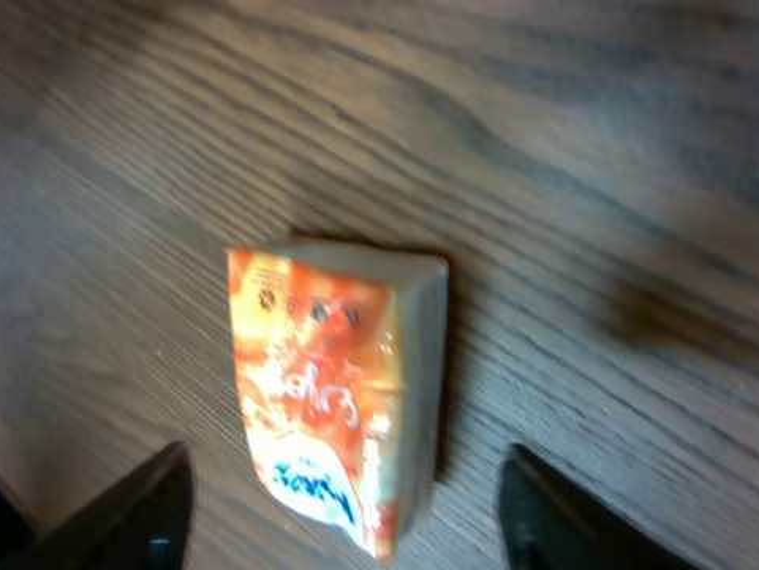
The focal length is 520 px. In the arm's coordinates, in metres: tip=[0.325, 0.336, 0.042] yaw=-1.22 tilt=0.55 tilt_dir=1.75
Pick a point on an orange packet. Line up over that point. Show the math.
Orange packet: pixel (339, 303)
Going straight down, the gripper lands at: (402, 405)
Gap right in the image ≈ -0.016 m
Gap up in the image ≈ 0.022 m
Image right, in the arm's axes = (cos(yaw), sin(yaw)) = (cos(-1.22), sin(-1.22)) = (0.344, -0.939)
Image up, in the arm's axes = (-sin(yaw), cos(yaw)) = (0.939, 0.344)
Move = gap right * image right + gap up * image up = -0.016 * (0.344, -0.939) + 0.022 * (0.939, 0.344) = (0.015, 0.023) m
New position = tip + move = (0.325, 0.336) + (0.015, 0.023) = (0.340, 0.359) m
Distance to move = sqrt(0.015^2 + 0.023^2) = 0.027 m
Lined up before moving (within 0.02 m)? 0.027 >= 0.02, so no
